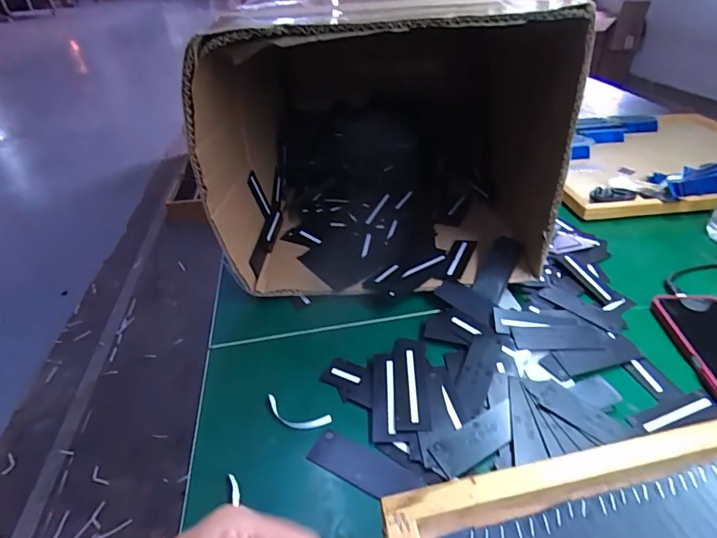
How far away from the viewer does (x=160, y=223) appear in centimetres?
217.1

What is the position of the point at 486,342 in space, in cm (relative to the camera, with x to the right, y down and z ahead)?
(12.9, 7.4, 43.5)

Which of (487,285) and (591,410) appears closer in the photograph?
(591,410)

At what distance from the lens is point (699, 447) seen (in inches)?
10.97

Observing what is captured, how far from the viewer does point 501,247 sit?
20.74 inches

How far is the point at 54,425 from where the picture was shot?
1.323 meters

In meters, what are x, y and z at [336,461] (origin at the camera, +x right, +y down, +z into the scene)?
(-0.017, 0.153, 0.354)

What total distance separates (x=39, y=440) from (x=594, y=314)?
1.471 m

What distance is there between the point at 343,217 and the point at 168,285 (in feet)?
4.846

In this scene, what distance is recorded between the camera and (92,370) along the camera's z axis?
1.469 metres

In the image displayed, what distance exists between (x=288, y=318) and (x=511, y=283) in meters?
0.258

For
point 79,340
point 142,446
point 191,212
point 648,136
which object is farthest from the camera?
point 191,212

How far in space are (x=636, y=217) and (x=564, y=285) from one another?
0.248 meters

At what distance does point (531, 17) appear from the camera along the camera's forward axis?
35.0 centimetres

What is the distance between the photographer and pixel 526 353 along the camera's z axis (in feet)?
1.399

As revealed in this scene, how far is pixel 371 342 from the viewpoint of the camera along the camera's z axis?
0.457 m

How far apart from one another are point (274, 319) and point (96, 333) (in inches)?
55.48

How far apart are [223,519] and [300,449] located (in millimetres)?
172

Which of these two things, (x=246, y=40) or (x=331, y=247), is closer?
(x=246, y=40)

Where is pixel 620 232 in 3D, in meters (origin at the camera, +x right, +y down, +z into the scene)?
(0.392, -0.054, 0.635)

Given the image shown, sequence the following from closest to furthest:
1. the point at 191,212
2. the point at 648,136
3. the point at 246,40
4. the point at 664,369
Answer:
the point at 246,40
the point at 664,369
the point at 648,136
the point at 191,212

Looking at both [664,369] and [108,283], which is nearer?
[664,369]

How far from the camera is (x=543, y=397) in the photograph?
0.375 meters
